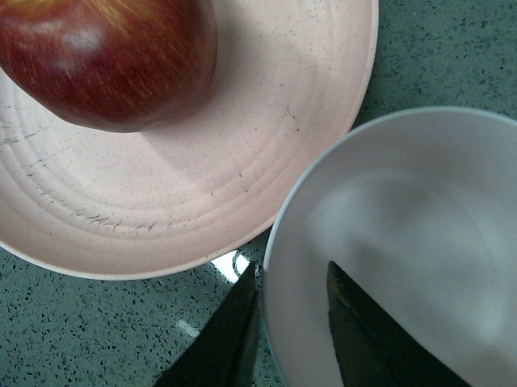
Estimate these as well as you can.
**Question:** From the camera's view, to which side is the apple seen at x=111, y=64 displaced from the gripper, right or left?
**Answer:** Left.

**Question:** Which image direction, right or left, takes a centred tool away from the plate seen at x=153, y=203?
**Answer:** Right.

